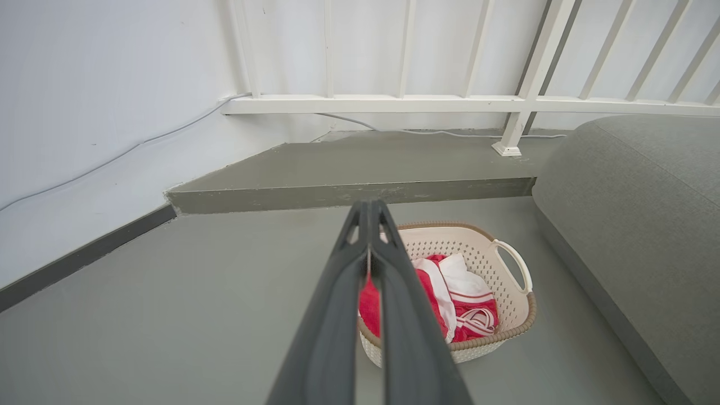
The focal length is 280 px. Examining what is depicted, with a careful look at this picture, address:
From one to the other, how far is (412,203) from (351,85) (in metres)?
0.486

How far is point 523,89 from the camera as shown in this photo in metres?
0.811

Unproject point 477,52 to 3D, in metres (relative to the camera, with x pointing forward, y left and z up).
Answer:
(0.709, -0.314, 0.371)

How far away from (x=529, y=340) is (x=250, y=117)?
0.851 metres

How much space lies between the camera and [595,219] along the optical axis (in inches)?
19.58

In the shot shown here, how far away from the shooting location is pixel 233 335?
0.504 m

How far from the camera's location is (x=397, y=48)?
912 mm

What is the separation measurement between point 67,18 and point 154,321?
0.559m

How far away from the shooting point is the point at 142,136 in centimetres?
59.0

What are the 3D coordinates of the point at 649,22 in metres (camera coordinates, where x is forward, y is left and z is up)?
(0.794, -0.926, 0.542)

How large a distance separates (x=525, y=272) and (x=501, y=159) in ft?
1.789

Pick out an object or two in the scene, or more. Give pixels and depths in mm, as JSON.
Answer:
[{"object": "basket", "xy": [495, 264], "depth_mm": 509}]

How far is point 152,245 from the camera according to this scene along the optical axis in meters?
0.657

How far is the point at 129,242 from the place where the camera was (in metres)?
0.660

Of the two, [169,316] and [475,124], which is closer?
[169,316]

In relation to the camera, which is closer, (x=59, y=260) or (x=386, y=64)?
(x=59, y=260)

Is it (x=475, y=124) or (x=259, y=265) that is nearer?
(x=259, y=265)

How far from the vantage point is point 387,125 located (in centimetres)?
105.5
